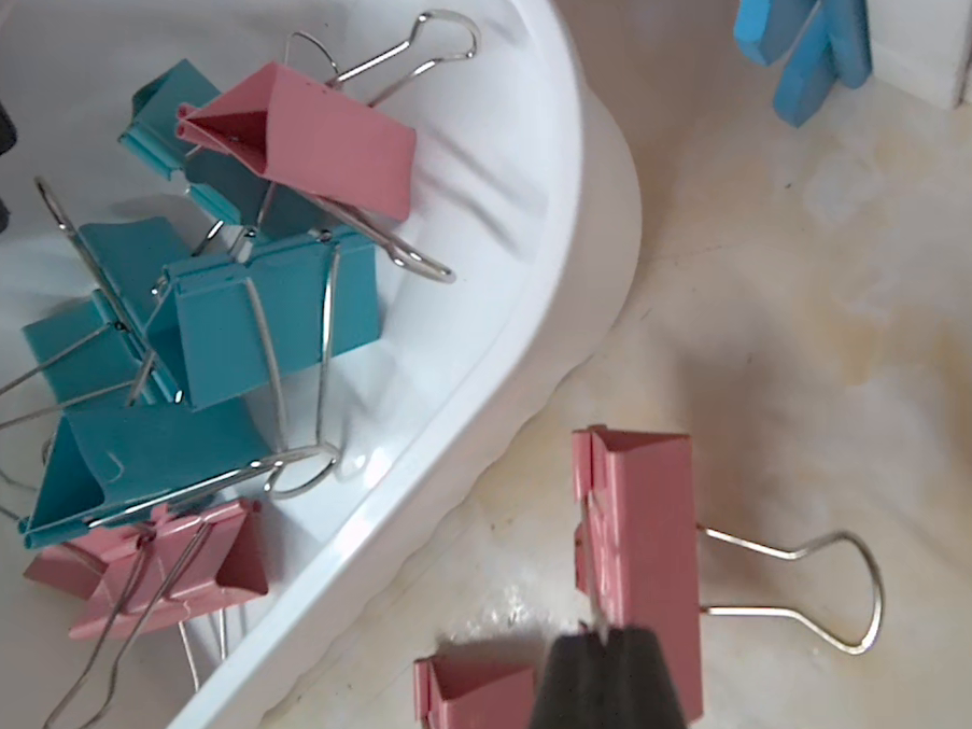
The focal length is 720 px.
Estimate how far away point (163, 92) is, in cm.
17.9
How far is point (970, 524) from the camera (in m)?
0.148
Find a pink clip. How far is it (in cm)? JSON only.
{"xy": [327, 146], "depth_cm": 17.7}
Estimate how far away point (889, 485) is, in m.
0.155
